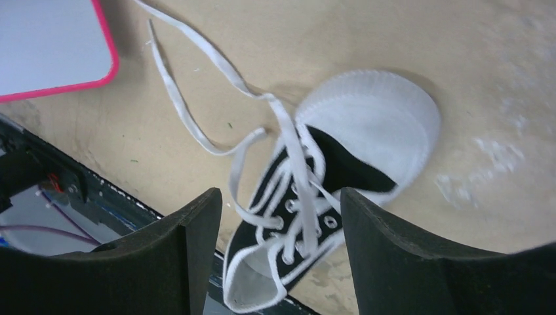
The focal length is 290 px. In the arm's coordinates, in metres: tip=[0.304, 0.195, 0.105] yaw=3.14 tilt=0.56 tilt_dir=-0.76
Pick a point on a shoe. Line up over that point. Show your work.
Shoe: pixel (356, 142)
Spot straight below the gripper: (314, 147)
Offset right in the picture ≈ 0.028 m
Offset up in the picture ≈ 0.009 m
Picture right, in the arm's axes = (cos(yaw), sin(yaw)) = (cos(3.14), sin(3.14)) = (-1.000, 0.002)
Picture up, in the arm's axes = (-sin(yaw), cos(yaw)) = (-0.002, -1.000)
Move = offset right · picture right + offset up · picture up = 0.028 · (-1.000, 0.002) + 0.009 · (-0.002, -1.000) = (-0.028, -0.009) m
Goal = tip + move = (0.304, 0.195) + (-0.028, -0.009) = (0.276, 0.186) m
Length of the move = √((-0.028)² + (-0.009)²) = 0.029 m
Already lined up (within 0.02 m)? 0.029 ≥ 0.02, so no
